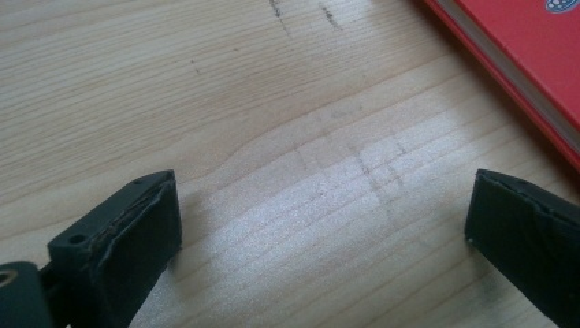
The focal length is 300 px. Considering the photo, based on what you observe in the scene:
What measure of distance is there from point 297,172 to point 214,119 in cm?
3.9

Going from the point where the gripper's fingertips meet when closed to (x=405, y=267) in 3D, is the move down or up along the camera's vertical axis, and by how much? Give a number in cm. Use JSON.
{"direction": "down", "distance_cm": 2.6}

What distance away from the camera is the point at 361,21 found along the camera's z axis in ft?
0.433

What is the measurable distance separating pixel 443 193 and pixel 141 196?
94 mm

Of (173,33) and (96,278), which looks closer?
(96,278)

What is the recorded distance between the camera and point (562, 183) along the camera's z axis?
0.334 feet

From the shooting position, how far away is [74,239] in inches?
2.16

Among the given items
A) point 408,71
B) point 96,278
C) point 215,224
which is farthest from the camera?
point 408,71

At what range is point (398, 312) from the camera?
8.8cm

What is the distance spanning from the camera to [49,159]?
10.9cm

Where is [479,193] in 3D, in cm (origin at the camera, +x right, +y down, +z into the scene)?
(5.0, 0.8, 7.8)

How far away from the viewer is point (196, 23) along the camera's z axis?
0.133 m

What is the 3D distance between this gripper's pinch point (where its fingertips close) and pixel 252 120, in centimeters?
3.4

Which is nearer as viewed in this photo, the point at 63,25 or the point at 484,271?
the point at 484,271

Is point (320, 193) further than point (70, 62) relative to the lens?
No

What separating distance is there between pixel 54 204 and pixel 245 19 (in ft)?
0.347

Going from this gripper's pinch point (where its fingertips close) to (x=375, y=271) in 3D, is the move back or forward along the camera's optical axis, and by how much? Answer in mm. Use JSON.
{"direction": "back", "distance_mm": 20}

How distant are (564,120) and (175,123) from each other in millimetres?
131

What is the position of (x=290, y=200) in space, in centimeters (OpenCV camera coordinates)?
(0.1, 1.3, 10.1)

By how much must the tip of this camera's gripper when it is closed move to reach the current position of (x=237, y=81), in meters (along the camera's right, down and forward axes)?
(-0.032, -0.040, 0.008)

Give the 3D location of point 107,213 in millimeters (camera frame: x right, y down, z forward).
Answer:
(-38, 11, 62)

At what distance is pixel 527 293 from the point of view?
0.216 ft

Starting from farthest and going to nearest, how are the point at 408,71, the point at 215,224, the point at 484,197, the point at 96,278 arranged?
the point at 408,71
the point at 215,224
the point at 484,197
the point at 96,278

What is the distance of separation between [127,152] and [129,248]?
58 mm

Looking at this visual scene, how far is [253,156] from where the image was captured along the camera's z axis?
0.108 m

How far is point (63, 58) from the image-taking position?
12.7 cm
